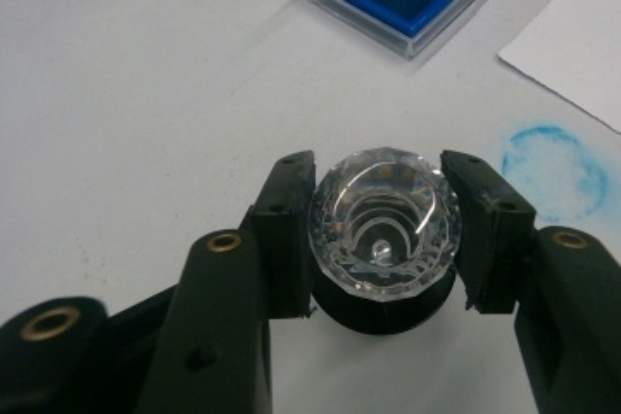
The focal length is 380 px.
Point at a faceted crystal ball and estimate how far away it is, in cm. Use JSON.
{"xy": [385, 213], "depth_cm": 9.9}
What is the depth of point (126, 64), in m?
0.22
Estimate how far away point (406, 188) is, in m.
0.10
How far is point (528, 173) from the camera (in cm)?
17.1
